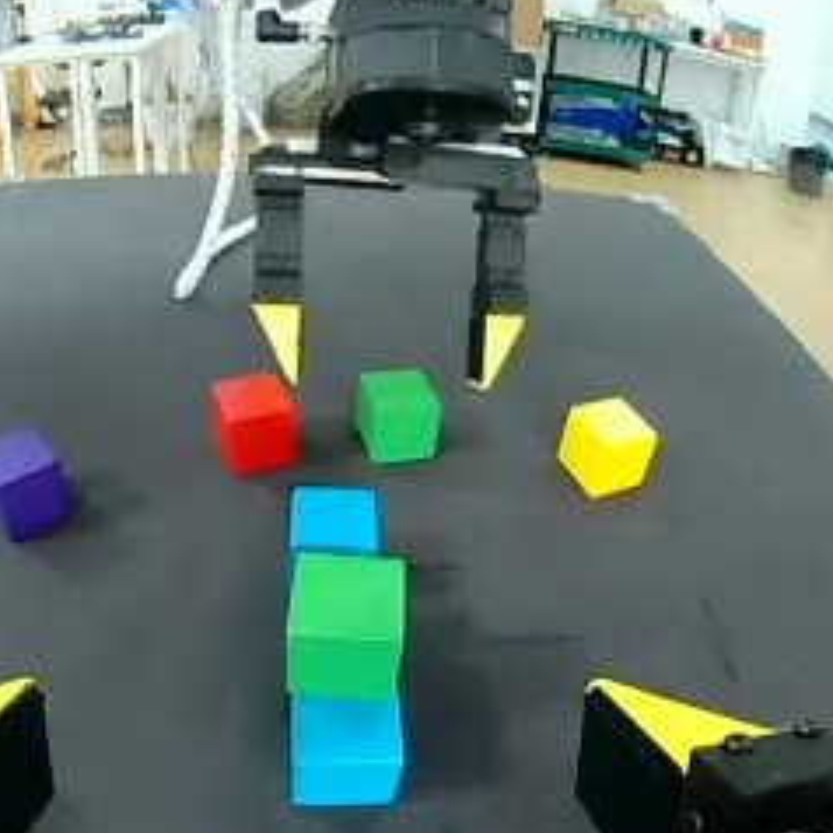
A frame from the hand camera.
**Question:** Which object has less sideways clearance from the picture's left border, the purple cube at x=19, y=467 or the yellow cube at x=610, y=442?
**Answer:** the purple cube

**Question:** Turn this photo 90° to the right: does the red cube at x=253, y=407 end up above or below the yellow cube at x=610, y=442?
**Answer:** above

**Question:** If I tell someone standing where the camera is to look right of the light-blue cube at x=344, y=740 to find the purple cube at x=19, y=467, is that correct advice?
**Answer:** no

